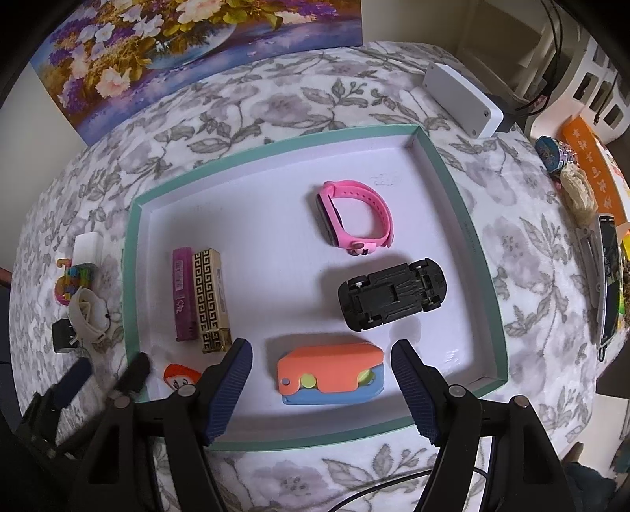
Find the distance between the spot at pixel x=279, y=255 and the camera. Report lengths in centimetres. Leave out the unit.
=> 18.6
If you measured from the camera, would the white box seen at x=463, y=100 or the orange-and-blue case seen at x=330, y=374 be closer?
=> orange-and-blue case
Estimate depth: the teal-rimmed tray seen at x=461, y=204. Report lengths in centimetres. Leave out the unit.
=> 16.1
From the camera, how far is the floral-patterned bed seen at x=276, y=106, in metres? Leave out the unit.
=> 0.230
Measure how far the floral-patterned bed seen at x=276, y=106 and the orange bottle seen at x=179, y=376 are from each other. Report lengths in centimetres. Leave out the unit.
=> 29.3
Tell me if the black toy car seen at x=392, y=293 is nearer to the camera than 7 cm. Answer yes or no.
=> no
